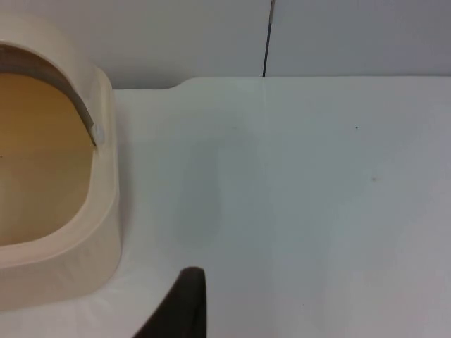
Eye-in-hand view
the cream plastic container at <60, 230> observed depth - 0.363 m
